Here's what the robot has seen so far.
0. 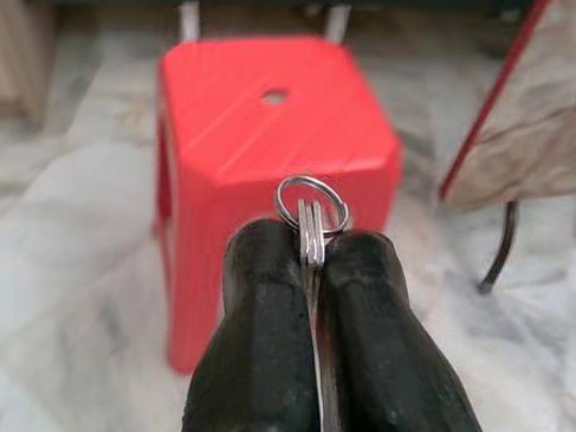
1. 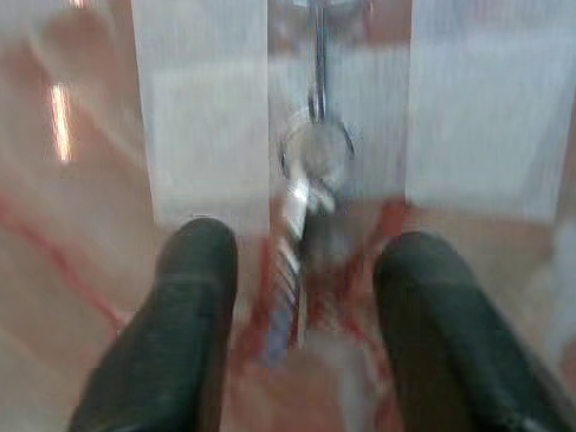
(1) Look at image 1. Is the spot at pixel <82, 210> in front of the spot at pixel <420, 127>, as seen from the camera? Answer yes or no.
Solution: No.
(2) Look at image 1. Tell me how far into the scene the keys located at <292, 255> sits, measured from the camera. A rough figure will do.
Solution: Maybe 12 cm.
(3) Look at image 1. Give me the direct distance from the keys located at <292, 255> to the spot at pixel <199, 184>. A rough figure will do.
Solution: I'd say 3 cm.
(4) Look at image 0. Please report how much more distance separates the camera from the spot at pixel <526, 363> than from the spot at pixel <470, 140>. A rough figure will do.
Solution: 21 cm behind.
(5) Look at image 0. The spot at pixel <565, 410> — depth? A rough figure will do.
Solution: It's 88 cm away.
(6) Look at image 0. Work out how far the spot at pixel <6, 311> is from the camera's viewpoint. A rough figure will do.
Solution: Somewhere near 85 cm.
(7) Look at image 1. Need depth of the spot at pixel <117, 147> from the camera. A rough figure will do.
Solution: That's 13 cm.
